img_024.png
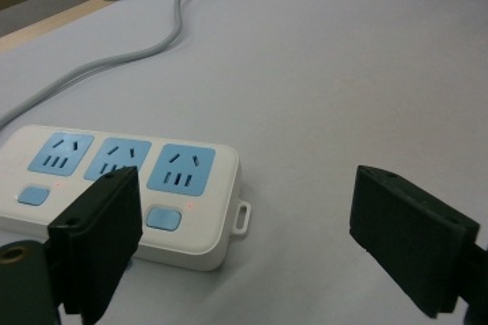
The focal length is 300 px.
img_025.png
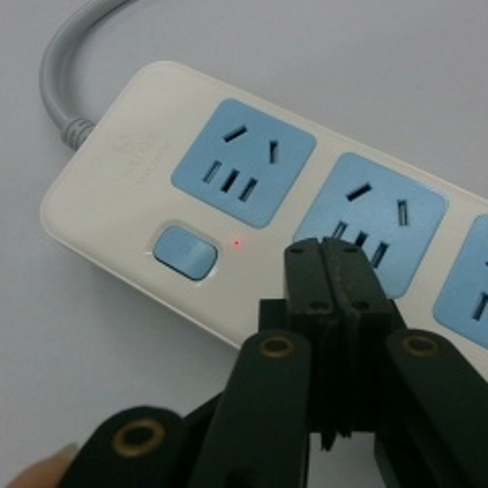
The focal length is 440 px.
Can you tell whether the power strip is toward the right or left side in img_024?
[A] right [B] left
B
